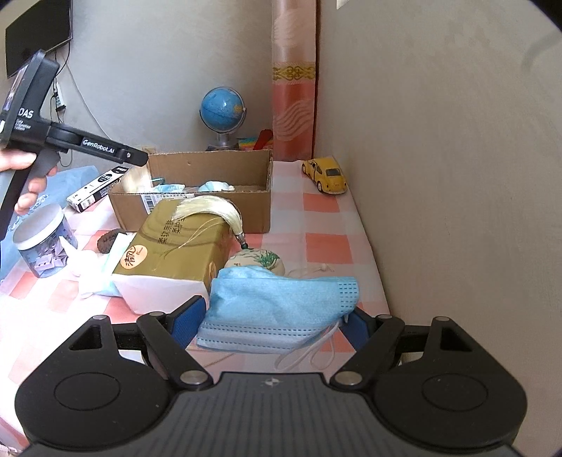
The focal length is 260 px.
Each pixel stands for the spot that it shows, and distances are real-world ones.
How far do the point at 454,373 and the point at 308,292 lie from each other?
74mm

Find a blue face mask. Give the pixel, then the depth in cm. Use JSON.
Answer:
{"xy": [277, 309], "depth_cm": 11.3}

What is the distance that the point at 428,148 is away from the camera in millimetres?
183

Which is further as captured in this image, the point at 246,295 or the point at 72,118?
the point at 72,118

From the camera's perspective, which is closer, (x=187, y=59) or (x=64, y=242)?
(x=64, y=242)

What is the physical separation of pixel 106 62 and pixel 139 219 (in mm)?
1330

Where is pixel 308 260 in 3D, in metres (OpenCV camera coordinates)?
(0.042, 0.022, 0.303)

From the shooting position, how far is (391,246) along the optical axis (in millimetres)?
267

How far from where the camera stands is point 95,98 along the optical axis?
1070mm

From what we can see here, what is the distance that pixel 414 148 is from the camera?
209 millimetres

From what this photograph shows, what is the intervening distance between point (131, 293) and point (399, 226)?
273 millimetres

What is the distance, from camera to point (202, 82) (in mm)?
1089

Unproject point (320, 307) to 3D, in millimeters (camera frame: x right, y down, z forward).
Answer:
(21, 29, 112)

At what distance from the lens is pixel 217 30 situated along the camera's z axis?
916mm

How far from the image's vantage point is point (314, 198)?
41.4 cm

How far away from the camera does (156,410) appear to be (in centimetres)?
4.3

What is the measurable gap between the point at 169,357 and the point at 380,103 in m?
0.340

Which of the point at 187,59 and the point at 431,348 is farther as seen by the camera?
the point at 187,59
